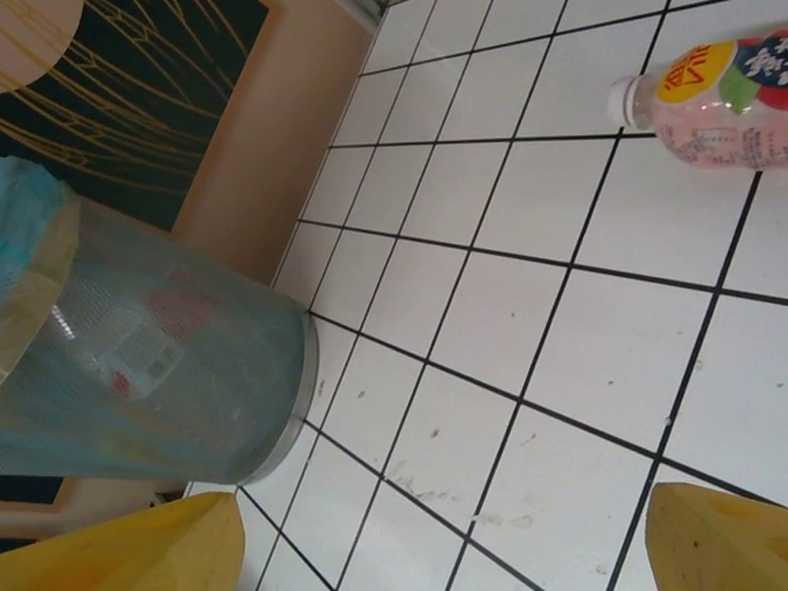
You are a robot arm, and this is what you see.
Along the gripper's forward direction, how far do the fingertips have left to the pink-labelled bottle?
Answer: 0.205 m
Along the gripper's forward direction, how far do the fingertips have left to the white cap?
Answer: 0.287 m
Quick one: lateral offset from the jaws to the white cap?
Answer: 0.115 m to the right
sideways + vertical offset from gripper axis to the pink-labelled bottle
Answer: 0.162 m to the right and 0.051 m up
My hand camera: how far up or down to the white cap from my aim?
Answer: 0.048 m up
